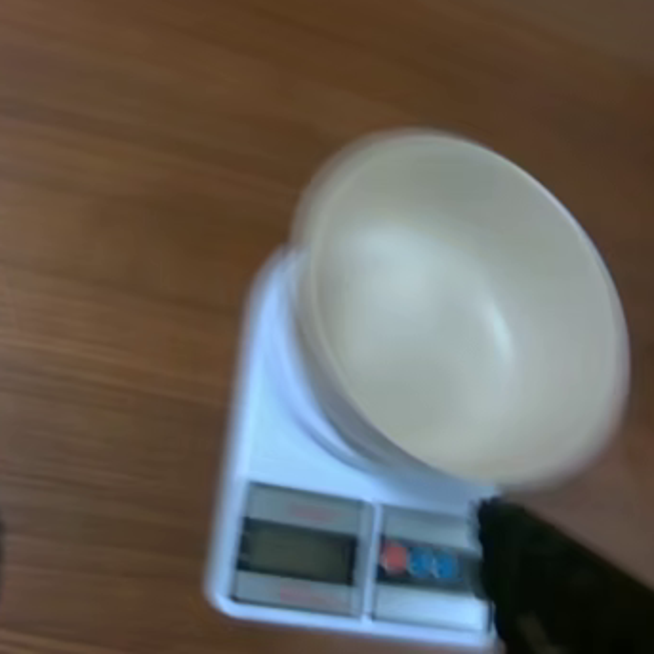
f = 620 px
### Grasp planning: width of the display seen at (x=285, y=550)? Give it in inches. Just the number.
0.9

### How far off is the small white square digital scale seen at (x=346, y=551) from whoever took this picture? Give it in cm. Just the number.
30.7

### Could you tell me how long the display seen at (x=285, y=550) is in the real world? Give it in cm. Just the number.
5.9

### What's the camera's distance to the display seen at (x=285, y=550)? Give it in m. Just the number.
0.300

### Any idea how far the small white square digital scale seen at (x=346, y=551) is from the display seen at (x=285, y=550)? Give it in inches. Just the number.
1.3

